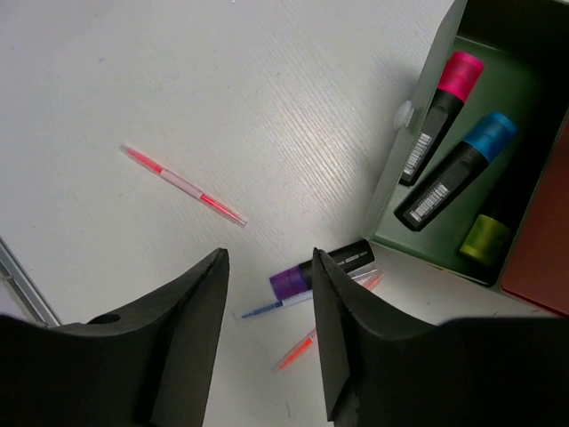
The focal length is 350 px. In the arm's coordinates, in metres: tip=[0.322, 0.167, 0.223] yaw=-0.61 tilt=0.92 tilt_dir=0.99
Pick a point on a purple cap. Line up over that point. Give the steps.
Purple cap: at (287, 284)
Going straight down, the gripper lands at: (286, 241)
Error right in the image ≈ 0.002 m
Error up in the image ≈ -0.043 m
Image right, in the arm's axes = (cos(yaw), sin(yaw)) = (cos(-0.61), sin(-0.61)) = (0.820, -0.573)
Image up, in the arm's axes = (-sin(yaw), cos(yaw)) = (0.573, 0.820)
Move = error right · image right + error up · image up = 0.002 · (0.820, -0.573) + (-0.043) · (0.573, 0.820) = (-0.023, -0.036) m
Target = tip + move = (0.322, 0.167) + (-0.023, -0.036) = (0.299, 0.131) m
Length of the move = √((-0.023)² + (-0.036)²) = 0.043 m
Already lined up (within 0.02 m)? 0.043 ≥ 0.02, so no
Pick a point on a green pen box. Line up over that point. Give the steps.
Green pen box: at (518, 37)
Going straight down, the gripper lands at: (286, 241)
Error right in the image ≈ 0.174 m
Error up in the image ≈ 0.154 m
Image right, in the arm's axes = (cos(yaw), sin(yaw)) = (cos(-0.61), sin(-0.61)) = (0.820, -0.573)
Image up, in the arm's axes = (-sin(yaw), cos(yaw)) = (0.573, 0.820)
Move = error right · image right + error up · image up = 0.174 · (0.820, -0.573) + 0.154 · (0.573, 0.820) = (0.231, 0.027) m
Target = tip + move = (0.322, 0.167) + (0.231, 0.027) = (0.553, 0.194) m
Length of the move = √(0.231² + 0.027²) = 0.233 m
Already lined up (within 0.02 m)? 0.233 ≥ 0.02, so no
